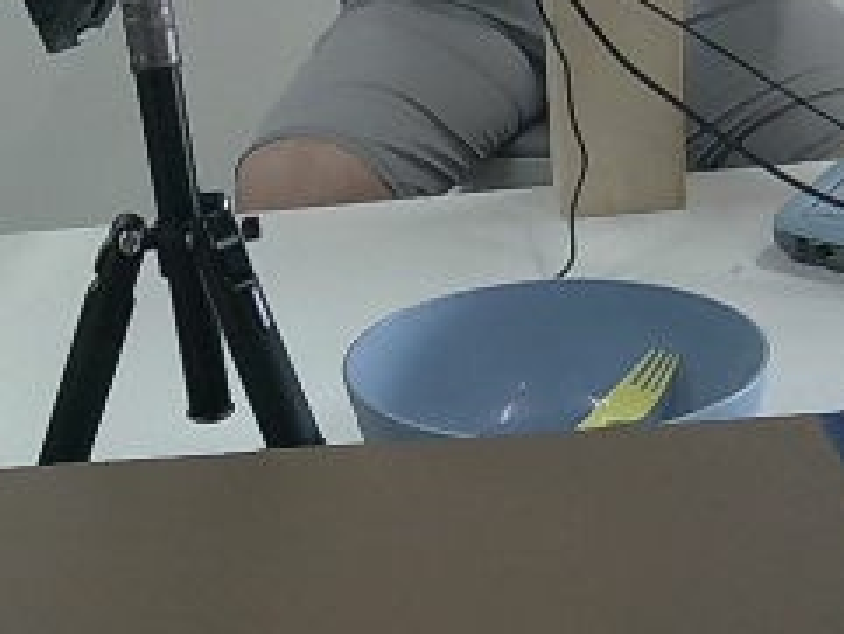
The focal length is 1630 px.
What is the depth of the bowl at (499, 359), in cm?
76.1
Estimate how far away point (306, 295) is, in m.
1.148
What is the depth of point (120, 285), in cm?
73.4
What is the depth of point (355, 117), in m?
1.432
